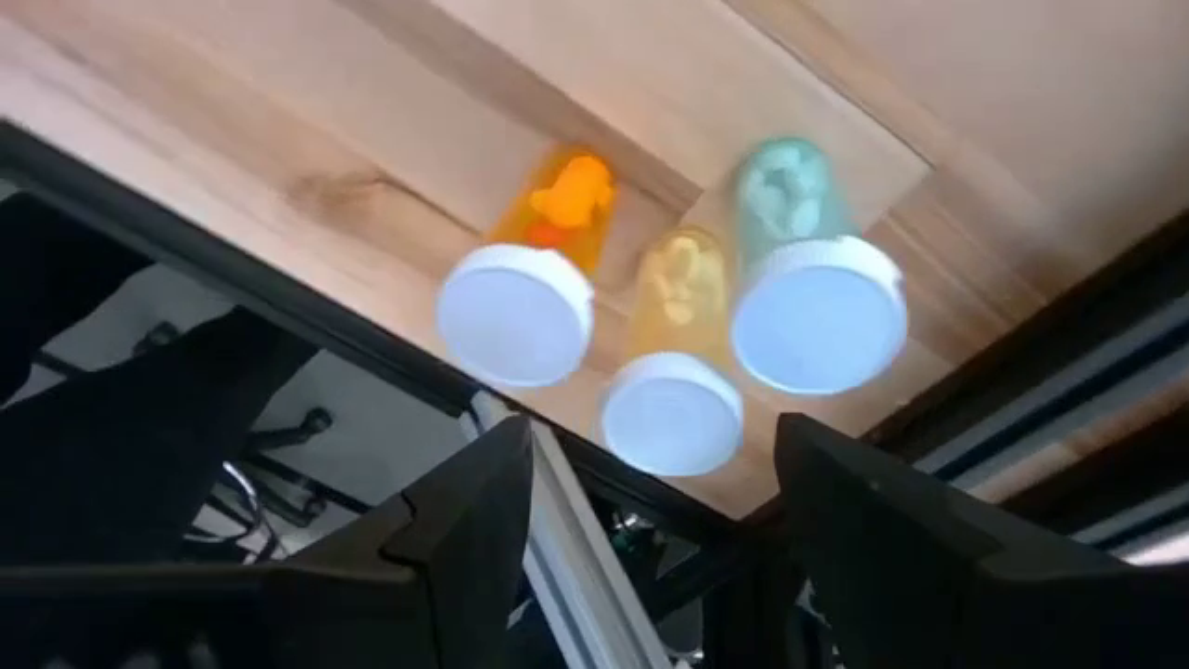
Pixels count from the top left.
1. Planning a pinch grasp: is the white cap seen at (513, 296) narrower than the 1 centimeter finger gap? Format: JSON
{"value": false}
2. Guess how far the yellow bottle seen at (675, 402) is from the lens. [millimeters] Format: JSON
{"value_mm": 110}
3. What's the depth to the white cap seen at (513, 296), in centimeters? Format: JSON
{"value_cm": 10.2}
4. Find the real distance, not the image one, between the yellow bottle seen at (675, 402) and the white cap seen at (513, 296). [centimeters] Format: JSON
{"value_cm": 3.5}
